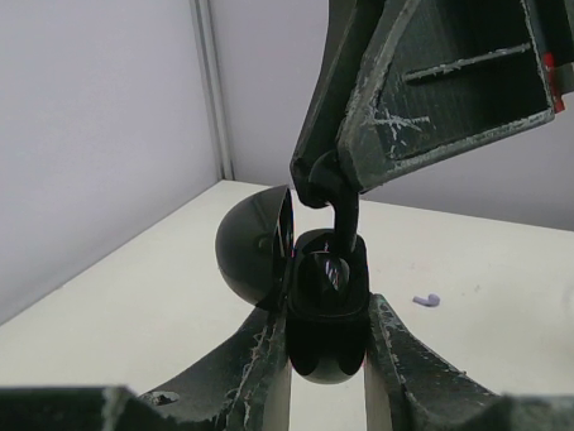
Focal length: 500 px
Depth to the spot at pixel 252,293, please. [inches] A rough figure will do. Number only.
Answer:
5
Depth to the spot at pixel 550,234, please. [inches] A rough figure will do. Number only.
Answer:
29
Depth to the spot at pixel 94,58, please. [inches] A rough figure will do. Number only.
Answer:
29
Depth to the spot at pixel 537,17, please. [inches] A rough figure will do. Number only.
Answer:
6
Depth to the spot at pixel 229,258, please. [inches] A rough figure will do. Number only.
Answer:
5
